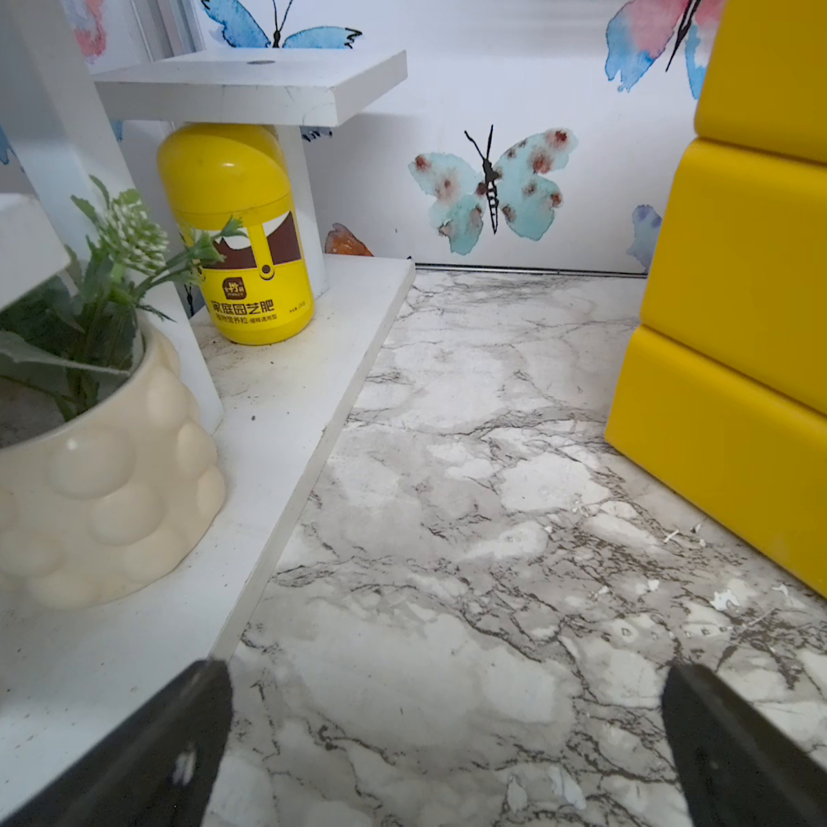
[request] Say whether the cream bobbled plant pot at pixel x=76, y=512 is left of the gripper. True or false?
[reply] True
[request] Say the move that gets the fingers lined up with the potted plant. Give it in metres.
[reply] 0.131 metres left / 0.012 metres up
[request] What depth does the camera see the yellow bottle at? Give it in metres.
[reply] Approximately 0.257 metres
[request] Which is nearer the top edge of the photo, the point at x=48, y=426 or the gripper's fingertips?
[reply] The point at x=48, y=426
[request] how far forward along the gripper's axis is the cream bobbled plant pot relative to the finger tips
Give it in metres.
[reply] Approximately 0.073 metres
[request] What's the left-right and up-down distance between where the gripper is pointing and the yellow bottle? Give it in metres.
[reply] 0.124 metres left / 0.092 metres up
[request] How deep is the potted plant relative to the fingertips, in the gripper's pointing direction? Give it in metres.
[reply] Approximately 0.070 metres
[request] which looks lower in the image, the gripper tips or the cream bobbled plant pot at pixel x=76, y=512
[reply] The gripper tips
